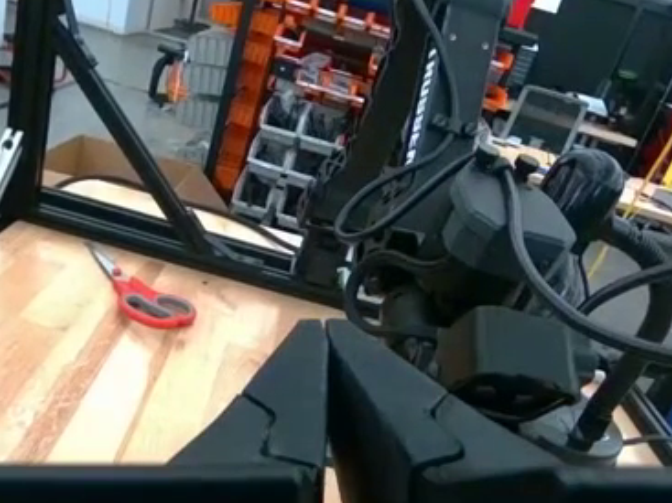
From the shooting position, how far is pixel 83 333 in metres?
0.51

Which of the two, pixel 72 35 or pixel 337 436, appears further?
pixel 72 35

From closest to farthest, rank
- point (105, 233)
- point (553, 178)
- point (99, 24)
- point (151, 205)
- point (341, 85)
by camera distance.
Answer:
point (553, 178), point (105, 233), point (151, 205), point (341, 85), point (99, 24)

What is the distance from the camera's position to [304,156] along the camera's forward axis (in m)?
2.34

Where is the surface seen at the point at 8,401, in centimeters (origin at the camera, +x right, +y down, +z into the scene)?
(-24.3, 11.2, 41.6)

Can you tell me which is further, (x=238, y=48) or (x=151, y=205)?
(x=238, y=48)

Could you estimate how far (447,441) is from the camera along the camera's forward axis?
6.5cm

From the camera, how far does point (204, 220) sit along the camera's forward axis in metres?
0.79

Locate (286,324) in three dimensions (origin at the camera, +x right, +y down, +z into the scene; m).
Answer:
(-0.055, 0.079, 0.640)

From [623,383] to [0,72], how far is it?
410.1 cm

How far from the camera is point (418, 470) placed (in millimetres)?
60

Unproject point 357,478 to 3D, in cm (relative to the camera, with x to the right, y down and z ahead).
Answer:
(0.3, 3.1, 8.3)

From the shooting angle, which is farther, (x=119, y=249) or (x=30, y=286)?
(x=119, y=249)

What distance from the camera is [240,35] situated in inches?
92.62

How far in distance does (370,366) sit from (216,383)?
454 millimetres

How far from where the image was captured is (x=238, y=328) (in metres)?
0.60

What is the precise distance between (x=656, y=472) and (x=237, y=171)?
2561 millimetres

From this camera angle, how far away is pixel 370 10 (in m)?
2.13

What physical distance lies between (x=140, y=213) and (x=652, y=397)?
64.7cm

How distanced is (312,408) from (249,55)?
2.47m

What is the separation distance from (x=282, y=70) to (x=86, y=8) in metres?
3.26

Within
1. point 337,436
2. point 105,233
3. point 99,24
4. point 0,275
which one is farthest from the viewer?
point 99,24

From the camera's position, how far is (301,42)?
7.460 ft
